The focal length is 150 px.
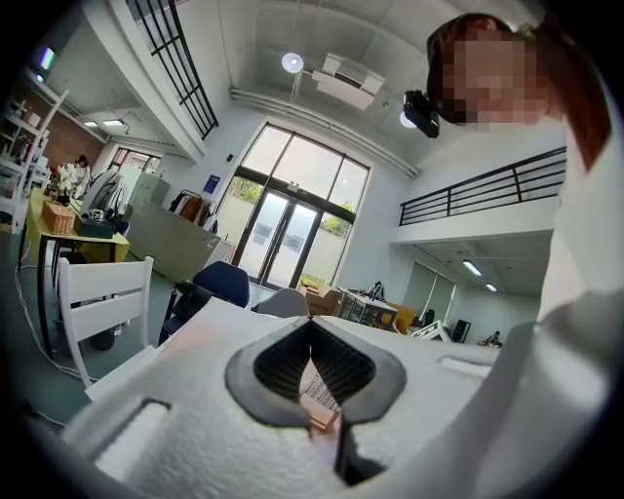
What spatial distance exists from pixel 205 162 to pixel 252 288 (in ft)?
11.435

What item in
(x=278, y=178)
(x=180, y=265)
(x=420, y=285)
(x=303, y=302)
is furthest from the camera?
(x=420, y=285)

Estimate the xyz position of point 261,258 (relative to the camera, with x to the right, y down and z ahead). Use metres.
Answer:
(-1.264, 0.341, 3.648)

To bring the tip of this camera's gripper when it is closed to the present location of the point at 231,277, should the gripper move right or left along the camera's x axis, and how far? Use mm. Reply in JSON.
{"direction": "left", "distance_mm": 609}

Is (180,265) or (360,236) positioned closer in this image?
(180,265)

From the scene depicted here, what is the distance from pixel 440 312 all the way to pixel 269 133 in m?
9.259

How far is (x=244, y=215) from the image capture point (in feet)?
11.701

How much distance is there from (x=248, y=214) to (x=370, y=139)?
4019 mm

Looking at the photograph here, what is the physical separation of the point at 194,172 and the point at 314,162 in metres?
3.326

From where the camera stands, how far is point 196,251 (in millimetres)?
2095

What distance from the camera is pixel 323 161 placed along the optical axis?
13.360ft

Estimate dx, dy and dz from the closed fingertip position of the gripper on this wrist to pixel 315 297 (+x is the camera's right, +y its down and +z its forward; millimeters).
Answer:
(74, 999, 2749)

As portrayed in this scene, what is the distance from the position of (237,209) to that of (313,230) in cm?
208.1

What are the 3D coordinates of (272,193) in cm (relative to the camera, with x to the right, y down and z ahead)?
(-102.7, -138.0, 371.9)

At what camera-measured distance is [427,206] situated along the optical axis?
3.327m

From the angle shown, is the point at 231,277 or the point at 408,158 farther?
the point at 408,158

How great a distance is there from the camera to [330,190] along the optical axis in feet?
13.249

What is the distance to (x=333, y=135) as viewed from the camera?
12.388 feet

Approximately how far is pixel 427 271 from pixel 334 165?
4884mm

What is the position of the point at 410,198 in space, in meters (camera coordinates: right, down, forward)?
(3.127, -1.482, 4.004)

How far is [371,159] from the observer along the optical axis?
4.047m

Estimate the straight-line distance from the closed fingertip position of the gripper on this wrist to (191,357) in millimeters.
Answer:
408

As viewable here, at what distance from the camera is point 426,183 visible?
350.4 cm

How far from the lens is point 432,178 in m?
3.309

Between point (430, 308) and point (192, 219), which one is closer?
point (192, 219)

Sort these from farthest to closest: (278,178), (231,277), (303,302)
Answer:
(278,178)
(303,302)
(231,277)

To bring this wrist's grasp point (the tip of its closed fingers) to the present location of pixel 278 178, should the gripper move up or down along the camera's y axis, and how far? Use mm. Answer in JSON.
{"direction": "up", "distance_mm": 1865}
